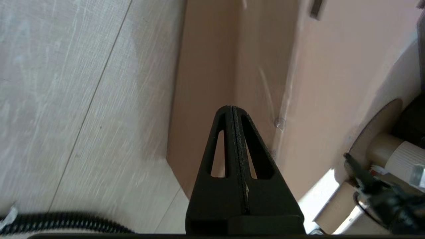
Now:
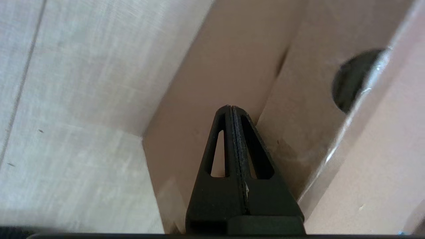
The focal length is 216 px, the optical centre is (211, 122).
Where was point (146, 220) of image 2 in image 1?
[165, 201]
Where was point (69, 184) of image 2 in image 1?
[113, 171]
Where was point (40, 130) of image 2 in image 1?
[100, 127]
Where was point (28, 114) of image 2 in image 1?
[94, 114]
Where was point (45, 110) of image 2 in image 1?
[105, 111]
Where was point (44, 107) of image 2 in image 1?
[106, 108]
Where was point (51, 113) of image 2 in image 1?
[109, 113]
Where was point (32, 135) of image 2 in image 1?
[94, 130]
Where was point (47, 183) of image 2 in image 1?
[98, 171]
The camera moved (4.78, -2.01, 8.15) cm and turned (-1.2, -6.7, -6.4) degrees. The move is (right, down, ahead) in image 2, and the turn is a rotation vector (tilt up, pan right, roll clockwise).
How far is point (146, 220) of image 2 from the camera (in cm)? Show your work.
Same point in image 1: (165, 201)
Lens distortion: small
With the camera's turn undone = (165, 201) rotated by (1.2, 6.7, 6.4) degrees = (183, 190)
Disparity in x = 183 - 146 = 37 px
Pixels from centre = 183 - 211 = -28 px
Depth = (focal length * move right - pixels from centre * move ahead) / disparity = (216 * 4.78 - (-28) * 8.15) / 37 = (1032.48 - (-228.2)) / 37 = 1260.68 / 37 = 34.1 cm
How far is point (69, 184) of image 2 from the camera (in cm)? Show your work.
Same point in image 1: (113, 171)
Lens distortion: small
With the camera's turn undone = (113, 171) rotated by (1.2, 6.7, 6.4) degrees = (138, 155)
Disparity in x = 138 - 69 = 69 px
Pixels from centre = 138 - 211 = -73 px
Depth = (focal length * move right - pixels from centre * move ahead) / disparity = (216 * 4.78 - (-73) * 8.15) / 69 = (1032.48 - (-594.95)) / 69 = 1627.43 / 69 = 23.6 cm
